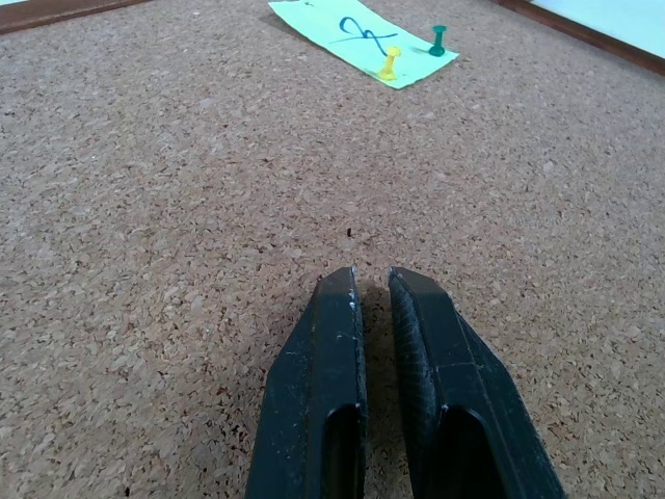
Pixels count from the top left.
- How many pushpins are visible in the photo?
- There are two pushpins visible.
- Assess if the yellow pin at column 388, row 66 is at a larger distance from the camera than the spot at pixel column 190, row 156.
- yep
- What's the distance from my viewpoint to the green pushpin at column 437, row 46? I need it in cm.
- 19.8 cm
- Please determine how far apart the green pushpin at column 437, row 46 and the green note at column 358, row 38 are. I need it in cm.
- 3.9 cm
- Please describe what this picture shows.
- The picture shows the dark jaws of a gripper over a speckled brown cork board, with a light green note bearing blue handwriting and pushpins near the top.
